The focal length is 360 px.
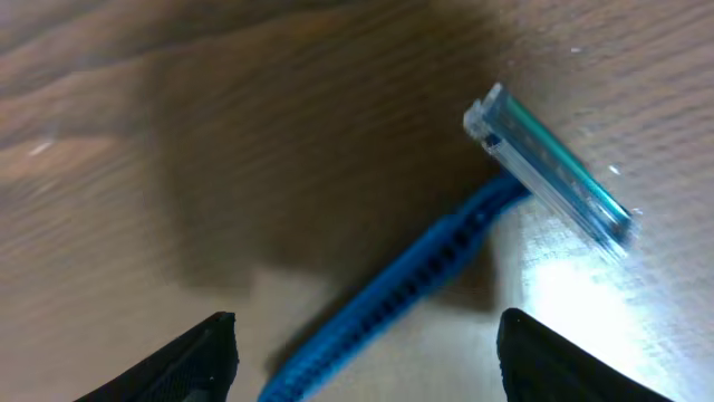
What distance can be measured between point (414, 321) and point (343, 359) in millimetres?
24

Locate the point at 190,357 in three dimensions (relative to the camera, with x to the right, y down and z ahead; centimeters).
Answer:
(-3.7, 3.4, 7.8)

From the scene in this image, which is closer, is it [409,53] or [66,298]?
[409,53]

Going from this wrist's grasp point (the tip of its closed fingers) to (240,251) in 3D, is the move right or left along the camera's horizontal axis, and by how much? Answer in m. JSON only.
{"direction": "left", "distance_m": 0.033}

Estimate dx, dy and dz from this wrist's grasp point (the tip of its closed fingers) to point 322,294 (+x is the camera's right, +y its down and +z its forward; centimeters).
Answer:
(-1.0, -0.7, 0.9)

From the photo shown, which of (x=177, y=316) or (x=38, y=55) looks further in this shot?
(x=177, y=316)

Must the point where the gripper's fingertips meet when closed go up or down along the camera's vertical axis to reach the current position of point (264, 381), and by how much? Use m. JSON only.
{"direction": "down", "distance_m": 0.025}

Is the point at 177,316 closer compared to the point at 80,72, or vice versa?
the point at 80,72

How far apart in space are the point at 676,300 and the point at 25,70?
0.18 metres

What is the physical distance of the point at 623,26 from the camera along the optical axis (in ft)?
0.25

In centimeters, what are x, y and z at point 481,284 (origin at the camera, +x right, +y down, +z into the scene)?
(3.3, 2.2, 9.7)

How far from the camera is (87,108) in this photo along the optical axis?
0.10 meters

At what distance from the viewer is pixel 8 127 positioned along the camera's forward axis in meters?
0.10

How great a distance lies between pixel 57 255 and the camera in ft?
0.37

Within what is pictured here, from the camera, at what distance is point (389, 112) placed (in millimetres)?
86

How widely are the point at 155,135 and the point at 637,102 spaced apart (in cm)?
11.7

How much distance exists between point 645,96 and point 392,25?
0.190 feet

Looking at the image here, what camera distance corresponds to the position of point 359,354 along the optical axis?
0.11 metres

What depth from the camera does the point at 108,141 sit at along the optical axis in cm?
9.8

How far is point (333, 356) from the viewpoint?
106mm

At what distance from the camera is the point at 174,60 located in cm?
8.9

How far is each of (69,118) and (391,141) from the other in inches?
3.45

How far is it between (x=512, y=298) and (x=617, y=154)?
0.04m

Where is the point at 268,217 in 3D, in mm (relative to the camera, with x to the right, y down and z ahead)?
(-25, 4, 99)

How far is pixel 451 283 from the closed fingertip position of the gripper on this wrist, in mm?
29
